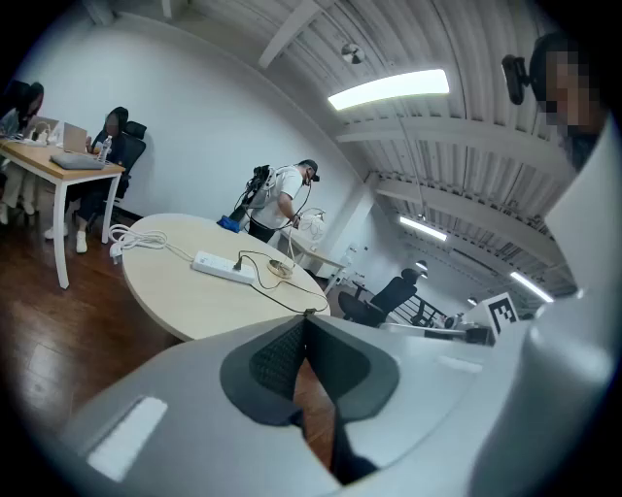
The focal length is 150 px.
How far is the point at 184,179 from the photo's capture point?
1.300 m

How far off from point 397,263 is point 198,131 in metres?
5.721

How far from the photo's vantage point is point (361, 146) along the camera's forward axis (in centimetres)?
245.3

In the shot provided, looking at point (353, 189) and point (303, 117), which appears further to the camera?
point (353, 189)

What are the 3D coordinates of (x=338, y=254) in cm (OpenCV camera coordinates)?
(66.0, 17.4, 334.0)

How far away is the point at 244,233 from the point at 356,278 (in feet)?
13.118

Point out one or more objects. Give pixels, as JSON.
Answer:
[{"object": "person", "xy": [283, 199]}]

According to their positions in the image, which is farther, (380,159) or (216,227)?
(380,159)

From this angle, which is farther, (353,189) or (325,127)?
(353,189)

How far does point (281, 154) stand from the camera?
73.42 inches

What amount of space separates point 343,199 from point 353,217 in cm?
45.7

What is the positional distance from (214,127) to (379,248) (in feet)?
16.363

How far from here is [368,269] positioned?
4644mm

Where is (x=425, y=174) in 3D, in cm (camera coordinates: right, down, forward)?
(201.1, -128.2, 201.8)

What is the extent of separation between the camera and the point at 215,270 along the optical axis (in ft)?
1.292

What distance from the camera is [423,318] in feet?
8.828

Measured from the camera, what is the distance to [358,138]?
6.233 ft

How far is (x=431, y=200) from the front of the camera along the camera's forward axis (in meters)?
2.233
